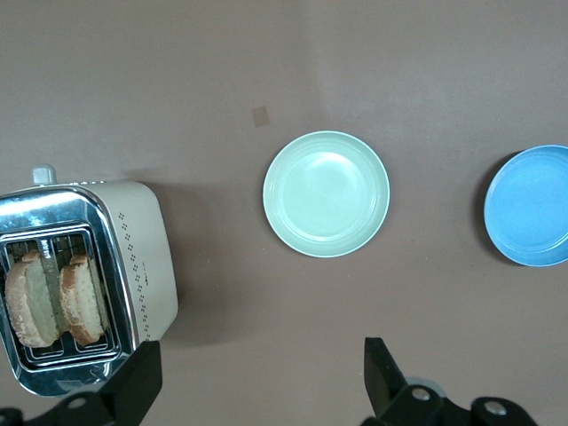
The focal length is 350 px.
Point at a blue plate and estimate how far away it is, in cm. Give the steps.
Location: (532, 207)
Opposite edges: (525, 150), (525, 265)
Size in pixels = 265 - 150 = 115 px
Actual size: about 19.0 cm
Depth = focal length * actual size / size in pixels = 350 * 19.0 / 115 = 57.8 cm
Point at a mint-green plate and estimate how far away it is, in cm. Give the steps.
Location: (326, 193)
Opposite edges: (262, 201), (388, 187)
Size in pixels = sqrt((388 - 262)^2 + (201 - 187)^2) = 127 px
Actual size: about 20.1 cm
Depth = focal length * actual size / size in pixels = 350 * 20.1 / 127 = 55.4 cm
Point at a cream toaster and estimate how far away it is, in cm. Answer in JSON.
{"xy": [143, 257], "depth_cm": 45.1}
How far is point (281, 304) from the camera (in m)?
0.589
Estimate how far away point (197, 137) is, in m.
0.547
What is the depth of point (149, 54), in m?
0.528
